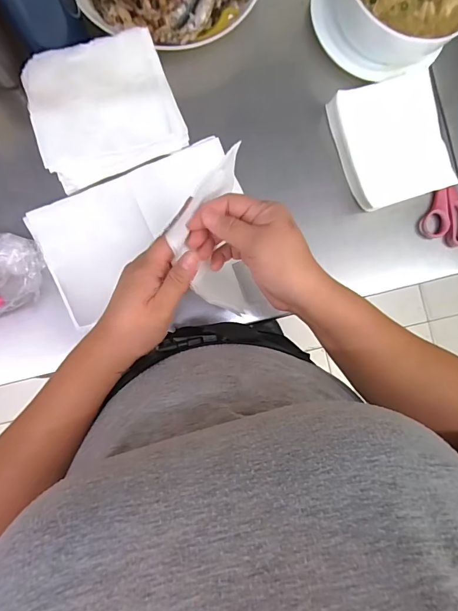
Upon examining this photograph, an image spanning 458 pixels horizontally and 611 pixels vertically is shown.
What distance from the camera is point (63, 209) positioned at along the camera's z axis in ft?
1.525

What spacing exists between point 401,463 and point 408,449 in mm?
12

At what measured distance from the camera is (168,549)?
0.159m

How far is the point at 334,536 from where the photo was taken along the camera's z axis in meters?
0.157

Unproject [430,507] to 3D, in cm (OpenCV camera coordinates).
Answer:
(8.7, 8.7, 16.5)

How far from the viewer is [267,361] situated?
0.324 m

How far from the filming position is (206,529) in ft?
0.538

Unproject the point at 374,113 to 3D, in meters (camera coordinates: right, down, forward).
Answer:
(0.182, -0.242, 0.483)

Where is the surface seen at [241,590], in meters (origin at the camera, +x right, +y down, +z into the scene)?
(0.005, 0.110, 0.147)

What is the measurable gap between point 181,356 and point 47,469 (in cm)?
13.4

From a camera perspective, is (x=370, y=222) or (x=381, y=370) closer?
(x=381, y=370)

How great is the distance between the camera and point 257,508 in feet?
0.553

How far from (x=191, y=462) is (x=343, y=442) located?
0.248 feet

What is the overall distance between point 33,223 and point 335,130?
1.310ft

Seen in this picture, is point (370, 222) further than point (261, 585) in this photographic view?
Yes

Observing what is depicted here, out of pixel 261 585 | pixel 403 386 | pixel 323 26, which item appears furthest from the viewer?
pixel 323 26

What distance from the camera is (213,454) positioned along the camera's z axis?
0.195 metres

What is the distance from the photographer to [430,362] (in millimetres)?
328

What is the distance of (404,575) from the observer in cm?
14.4

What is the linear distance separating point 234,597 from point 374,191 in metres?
0.470

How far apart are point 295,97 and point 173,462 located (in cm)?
51.0

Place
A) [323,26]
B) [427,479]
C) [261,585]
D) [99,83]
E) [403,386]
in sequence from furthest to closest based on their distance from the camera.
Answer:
[323,26], [99,83], [403,386], [427,479], [261,585]

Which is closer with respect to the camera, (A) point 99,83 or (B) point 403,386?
(B) point 403,386
